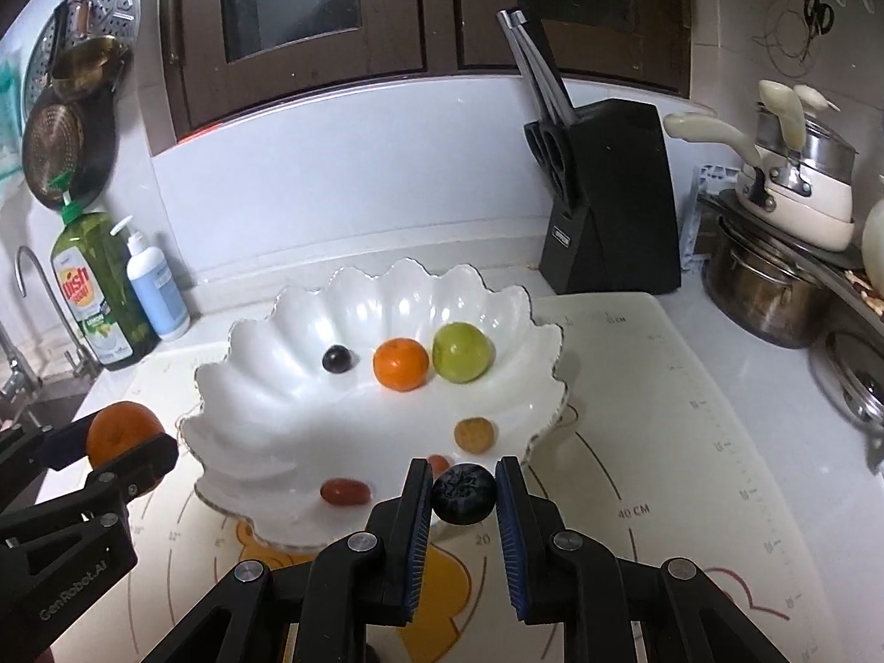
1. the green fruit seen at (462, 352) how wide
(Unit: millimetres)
About 50 millimetres across.
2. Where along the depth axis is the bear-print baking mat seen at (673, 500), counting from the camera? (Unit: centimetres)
Approximately 23.0 centimetres.
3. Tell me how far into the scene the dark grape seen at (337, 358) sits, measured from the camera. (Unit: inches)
12.7 inches from the camera.
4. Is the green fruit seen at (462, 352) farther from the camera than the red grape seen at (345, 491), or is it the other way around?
The green fruit is further away.
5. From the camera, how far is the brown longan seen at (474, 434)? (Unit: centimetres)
The camera is 25.2 centimetres from the brown longan seen at (474, 434).
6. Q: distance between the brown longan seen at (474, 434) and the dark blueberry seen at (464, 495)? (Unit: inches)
Straight line: 5.5 inches.
